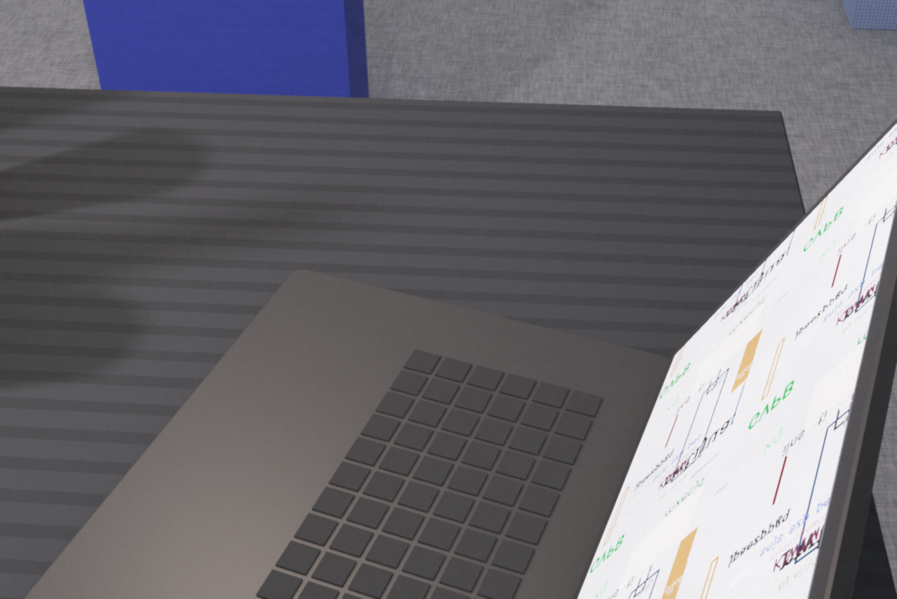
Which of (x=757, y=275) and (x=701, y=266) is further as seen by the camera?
(x=701, y=266)

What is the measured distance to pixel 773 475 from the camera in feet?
1.430

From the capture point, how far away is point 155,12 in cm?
212.3

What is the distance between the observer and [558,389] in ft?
2.276

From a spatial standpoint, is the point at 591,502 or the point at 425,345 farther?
the point at 425,345

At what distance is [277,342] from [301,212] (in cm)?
15.0

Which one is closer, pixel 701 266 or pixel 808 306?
pixel 808 306

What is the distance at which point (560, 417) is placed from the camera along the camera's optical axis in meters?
0.678

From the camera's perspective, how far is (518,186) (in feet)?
2.873

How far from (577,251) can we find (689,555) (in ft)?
1.220

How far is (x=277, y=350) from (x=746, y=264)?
0.301m

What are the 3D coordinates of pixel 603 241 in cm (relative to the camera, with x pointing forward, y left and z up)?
(82.4, -10.1, 3.8)

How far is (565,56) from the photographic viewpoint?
2.888m

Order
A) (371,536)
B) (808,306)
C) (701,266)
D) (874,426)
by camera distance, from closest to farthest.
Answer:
(874,426)
(808,306)
(371,536)
(701,266)

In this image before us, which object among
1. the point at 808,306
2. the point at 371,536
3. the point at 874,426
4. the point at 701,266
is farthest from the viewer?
the point at 701,266

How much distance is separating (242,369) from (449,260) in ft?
0.544

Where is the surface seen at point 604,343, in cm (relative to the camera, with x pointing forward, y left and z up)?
(72.5, -8.9, -2.5)

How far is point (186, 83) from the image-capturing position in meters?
2.204

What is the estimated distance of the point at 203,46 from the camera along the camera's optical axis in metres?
2.156

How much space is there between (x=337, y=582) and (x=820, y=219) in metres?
0.282

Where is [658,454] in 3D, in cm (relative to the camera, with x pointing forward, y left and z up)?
(60.0, -10.0, -7.3)

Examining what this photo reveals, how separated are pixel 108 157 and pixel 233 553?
0.404 metres

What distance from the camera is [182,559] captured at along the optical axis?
1.984 feet
